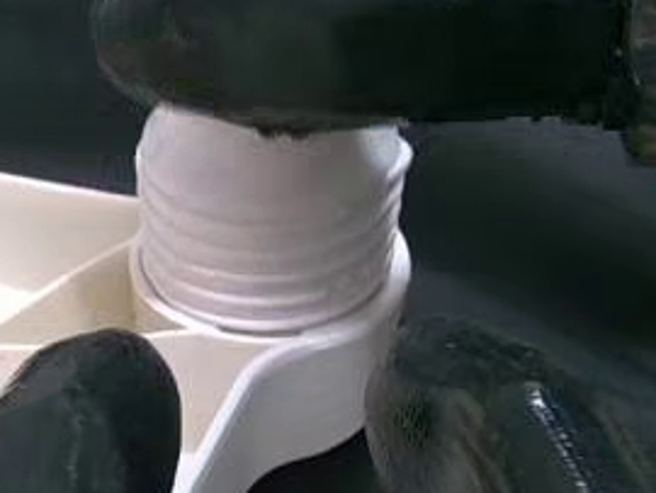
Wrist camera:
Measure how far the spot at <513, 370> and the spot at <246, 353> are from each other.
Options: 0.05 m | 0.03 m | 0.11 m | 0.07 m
0.11 m
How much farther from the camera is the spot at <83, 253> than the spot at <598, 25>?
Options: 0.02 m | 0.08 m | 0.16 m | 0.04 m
0.08 m
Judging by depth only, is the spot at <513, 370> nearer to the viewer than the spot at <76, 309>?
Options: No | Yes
Yes
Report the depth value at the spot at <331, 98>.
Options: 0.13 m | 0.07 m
0.13 m
